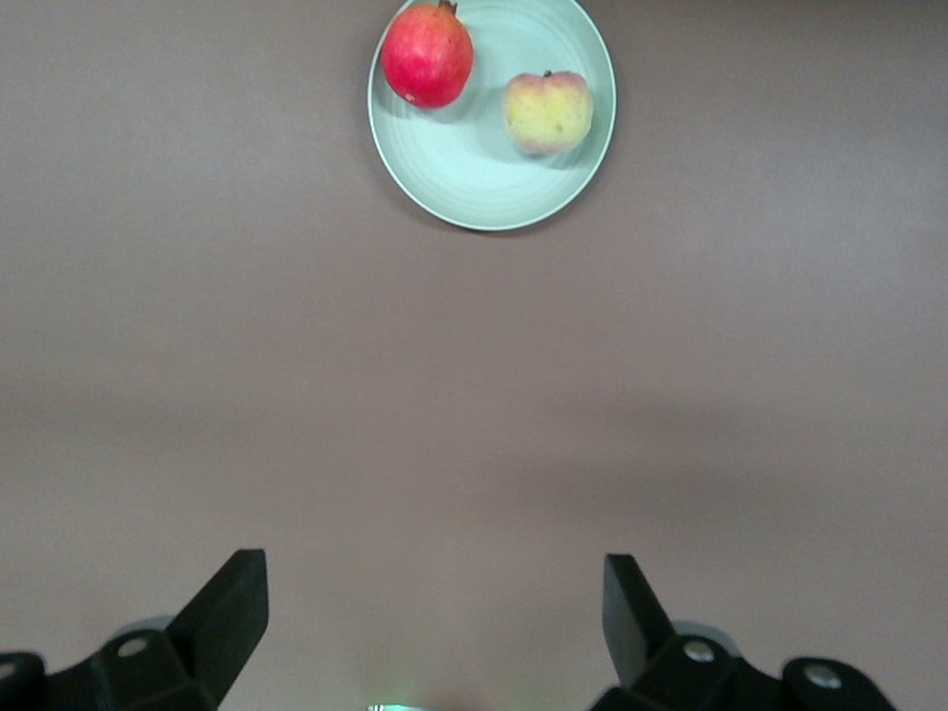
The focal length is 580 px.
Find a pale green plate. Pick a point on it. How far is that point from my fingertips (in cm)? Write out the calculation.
Where the fingertips would meet: at (440, 566), depth ≈ 16.4 cm
Pale green plate: at (452, 156), depth ≈ 54.8 cm
Forward = object depth - fingertip depth = 54.8 - 16.4 = 38.4 cm
Right of the fingertips ≈ -1.3 cm
Down from the fingertips ≈ -25.3 cm
Total distance = sqrt(forward^2 + right^2 + down^2) = sqrt(38.4^2 + (-1.3)^2 + (-25.3)^2) = 46.0 cm
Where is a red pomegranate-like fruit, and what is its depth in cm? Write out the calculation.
Location: (425, 48)
Edges: (384, 71), (471, 41)
Apparent span = sqrt((471 - 384)^2 + (71 - 41)^2) = 92 px
Physical span ≈ 7.8 cm
Depth = focal length * physical span / apparent span = 580 * 7.8 / 92 = 49.2 cm
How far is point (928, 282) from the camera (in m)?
0.583
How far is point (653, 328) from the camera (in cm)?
58.7
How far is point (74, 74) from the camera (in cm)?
53.1
